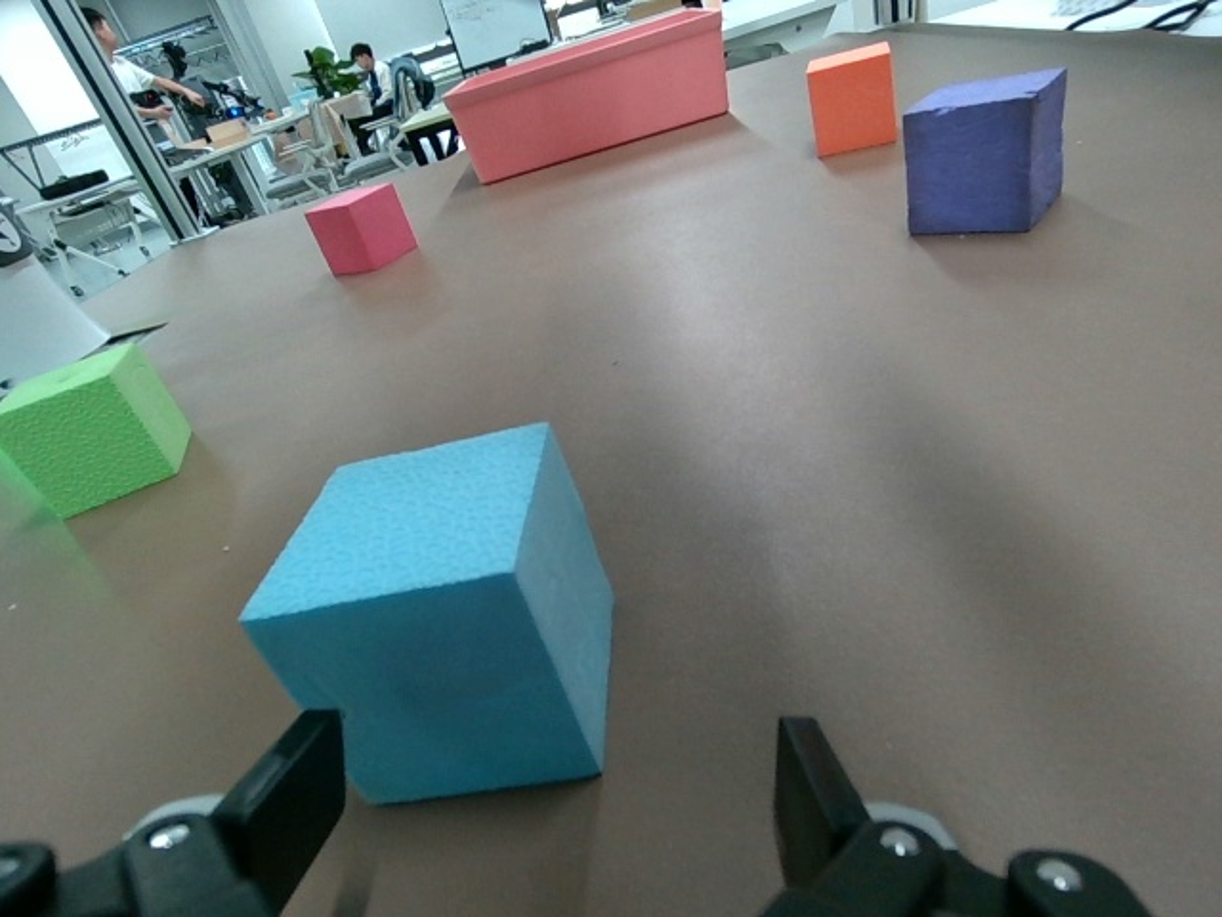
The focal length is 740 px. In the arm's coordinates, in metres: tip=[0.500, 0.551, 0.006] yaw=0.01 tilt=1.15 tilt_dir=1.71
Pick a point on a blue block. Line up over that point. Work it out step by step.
Blue block: at (434, 602)
Going straight down, the gripper lands at: (567, 730)
Offset right in the picture ≈ -0.013 m
Offset up in the picture ≈ -0.001 m
Picture right, in the arm's axes = (cos(yaw), sin(yaw)) = (cos(0.01), sin(0.01)) = (1.000, 0.010)
Picture up, in the arm's axes = (-sin(yaw), cos(yaw)) = (-0.010, 1.000)
Move = offset right × picture right + offset up × picture up = -0.013 × (1.000, 0.010) + (-0.001) × (-0.010, 1.000) = (-0.013, -0.001) m
New position = tip + move = (0.500, 0.551) + (-0.013, -0.001) = (0.487, 0.550) m
Length of the move = √((-0.013)² + (-0.001)²) = 0.013 m
Lined up before moving (within 0.02 m)? 0.013 < 0.02, so yes
